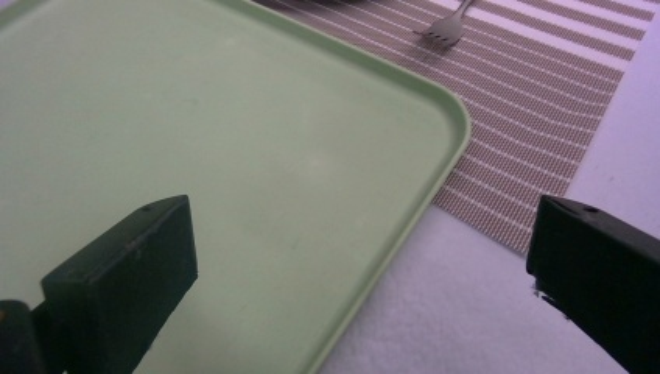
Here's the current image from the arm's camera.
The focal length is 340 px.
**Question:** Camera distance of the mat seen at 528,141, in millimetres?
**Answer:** 200mm

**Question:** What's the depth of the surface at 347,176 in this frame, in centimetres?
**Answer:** 19.3cm

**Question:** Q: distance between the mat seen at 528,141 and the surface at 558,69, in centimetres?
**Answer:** 6.7cm

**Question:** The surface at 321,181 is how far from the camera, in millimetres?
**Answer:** 193mm

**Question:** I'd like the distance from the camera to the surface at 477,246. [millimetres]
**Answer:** 172mm

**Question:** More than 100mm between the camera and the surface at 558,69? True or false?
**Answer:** true

